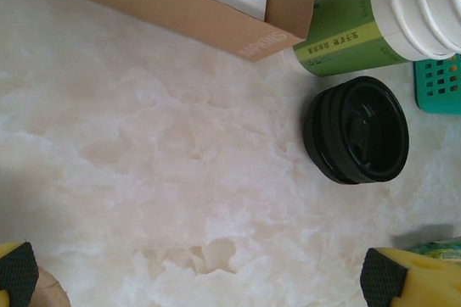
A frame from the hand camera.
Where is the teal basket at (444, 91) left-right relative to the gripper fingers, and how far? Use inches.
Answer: 10.8 in right
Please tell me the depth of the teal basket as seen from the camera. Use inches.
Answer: ~14.5 in
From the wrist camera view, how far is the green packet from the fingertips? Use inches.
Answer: ~15.9 in
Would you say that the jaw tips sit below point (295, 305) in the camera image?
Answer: no
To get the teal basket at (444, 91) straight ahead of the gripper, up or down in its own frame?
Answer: down
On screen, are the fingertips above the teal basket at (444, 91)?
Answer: no
